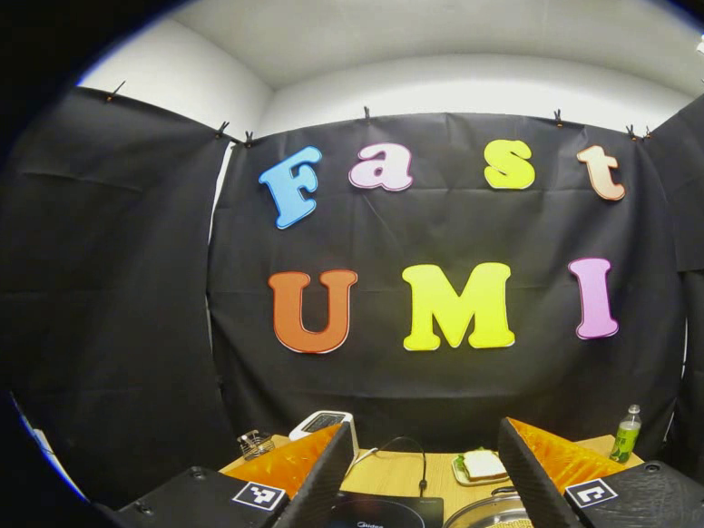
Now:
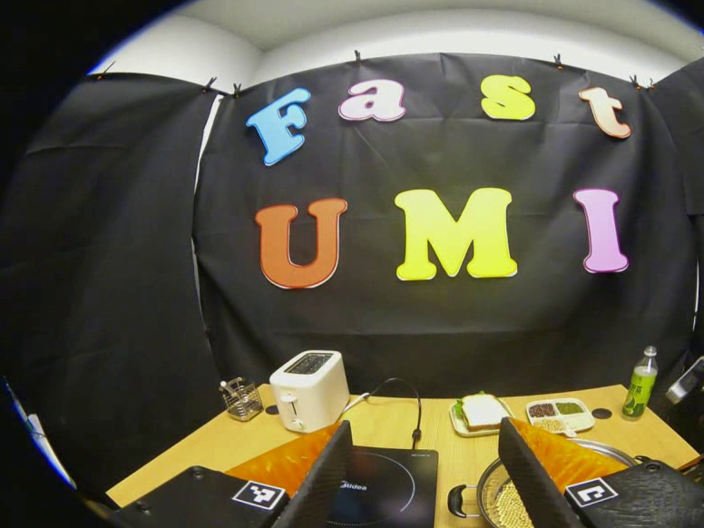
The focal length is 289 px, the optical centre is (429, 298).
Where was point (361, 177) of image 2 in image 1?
[370, 248]
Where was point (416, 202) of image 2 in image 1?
[422, 277]
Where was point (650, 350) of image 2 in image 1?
[634, 408]
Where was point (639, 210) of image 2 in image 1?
[630, 273]
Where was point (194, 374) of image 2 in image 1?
[207, 421]
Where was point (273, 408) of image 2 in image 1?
hidden
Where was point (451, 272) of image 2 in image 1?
[453, 343]
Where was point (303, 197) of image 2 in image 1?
[315, 265]
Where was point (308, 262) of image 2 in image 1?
[321, 329]
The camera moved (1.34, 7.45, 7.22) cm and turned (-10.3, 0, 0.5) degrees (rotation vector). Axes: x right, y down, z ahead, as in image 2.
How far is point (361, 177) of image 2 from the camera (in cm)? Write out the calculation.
Same point in image 1: (370, 248)
Lens distortion: too large to triangulate
Depth by eye: about 76.2 cm
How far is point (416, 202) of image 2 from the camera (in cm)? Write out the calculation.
Same point in image 1: (422, 277)
Lens distortion: too large to triangulate
Depth by eye: about 76.5 cm
